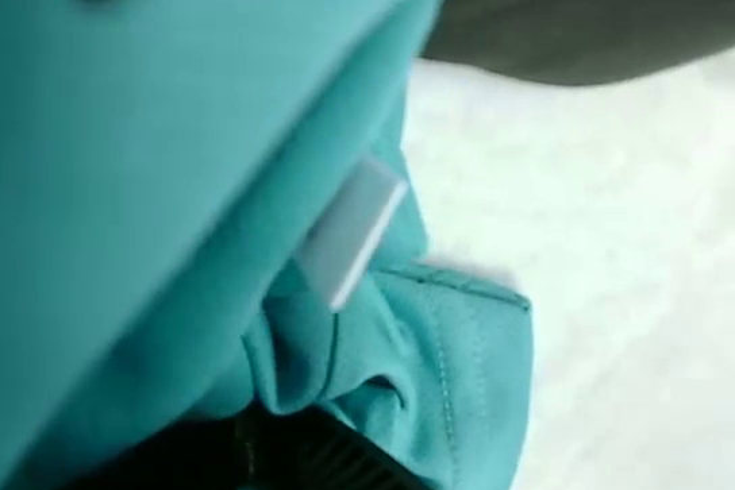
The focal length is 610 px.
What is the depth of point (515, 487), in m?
0.115
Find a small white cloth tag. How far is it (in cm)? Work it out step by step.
Position in the image: (339, 245)
Endpoints: (313, 289), (389, 168)
Size in the image = √((389 − 313)² + (289 − 168)²) = 143 px
Physical size ≈ 1.1 cm
Depth = focal length × physical size ÷ size in the image = 610 × 1.1 ÷ 143 = 4.7 cm
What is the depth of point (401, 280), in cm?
8.7
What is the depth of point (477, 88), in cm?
7.7
